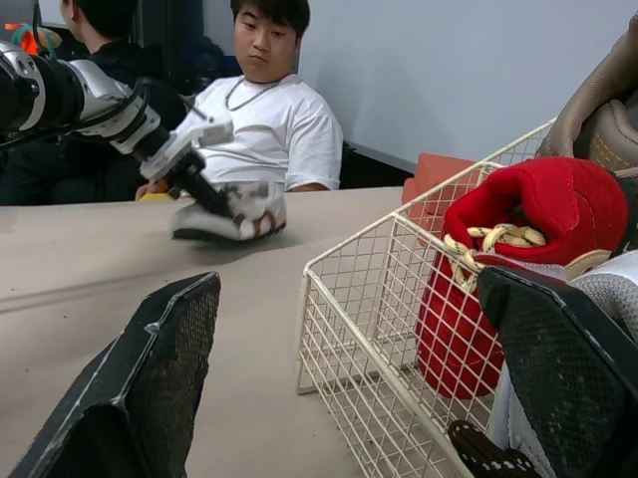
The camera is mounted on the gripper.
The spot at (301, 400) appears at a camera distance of 11.3 in.
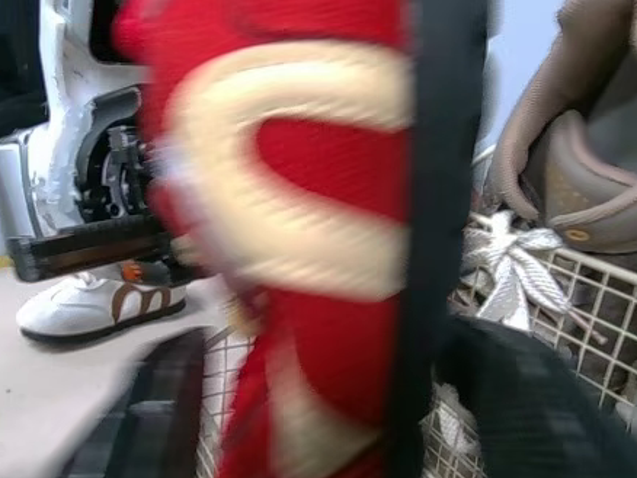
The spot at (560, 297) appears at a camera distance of 8.9 in.
